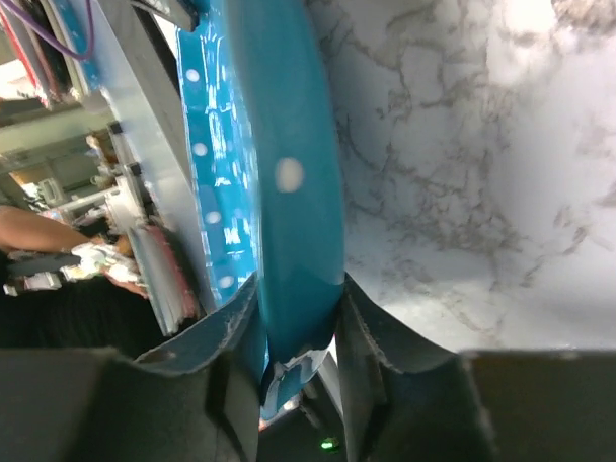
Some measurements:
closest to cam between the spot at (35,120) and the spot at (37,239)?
the spot at (37,239)

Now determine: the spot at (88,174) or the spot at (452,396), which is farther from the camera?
the spot at (88,174)

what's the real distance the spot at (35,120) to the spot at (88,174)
about 893 mm

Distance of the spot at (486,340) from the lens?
about 129 mm

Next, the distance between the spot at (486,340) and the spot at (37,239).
about 1002 mm

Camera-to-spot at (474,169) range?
about 106 mm

